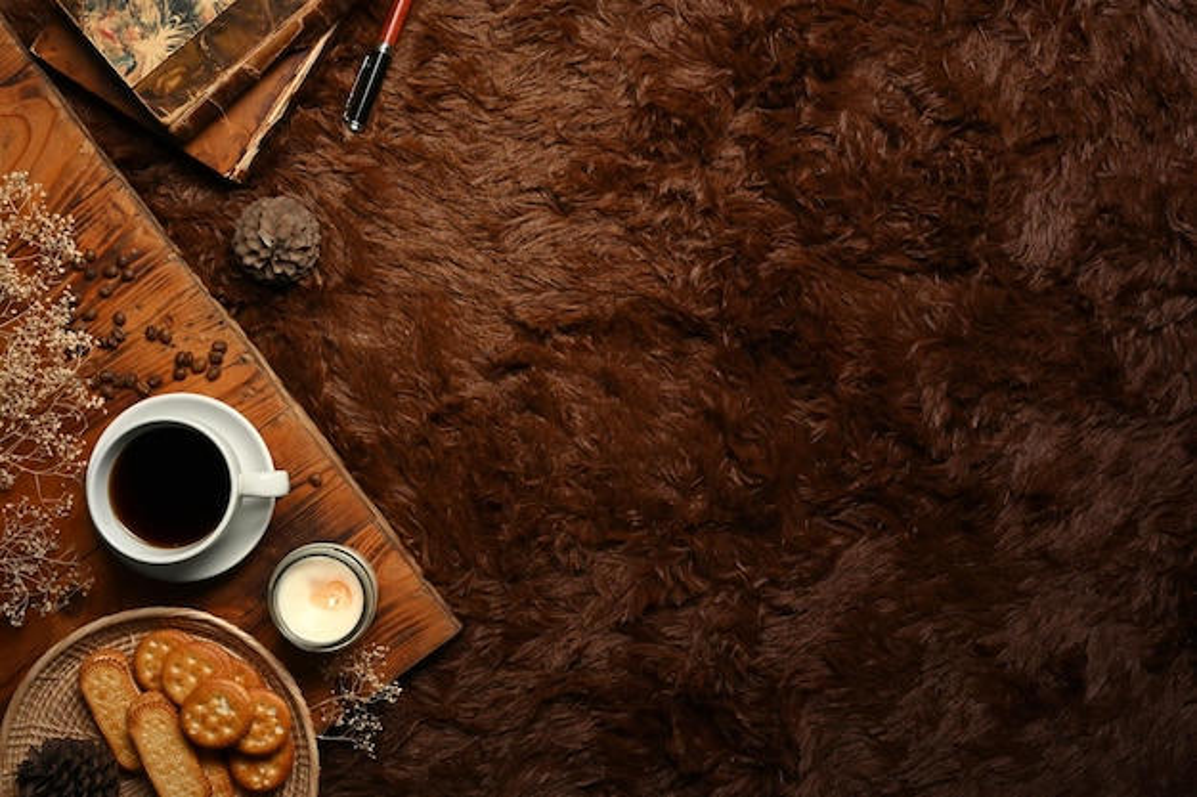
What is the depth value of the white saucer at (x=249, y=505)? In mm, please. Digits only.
1195

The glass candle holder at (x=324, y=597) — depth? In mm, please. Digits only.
1230

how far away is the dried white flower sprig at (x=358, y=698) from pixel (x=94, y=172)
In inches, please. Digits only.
16.2

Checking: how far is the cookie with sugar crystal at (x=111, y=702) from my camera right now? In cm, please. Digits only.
119.5

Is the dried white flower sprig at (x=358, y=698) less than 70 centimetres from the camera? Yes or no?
no

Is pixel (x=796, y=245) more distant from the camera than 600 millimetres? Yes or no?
yes

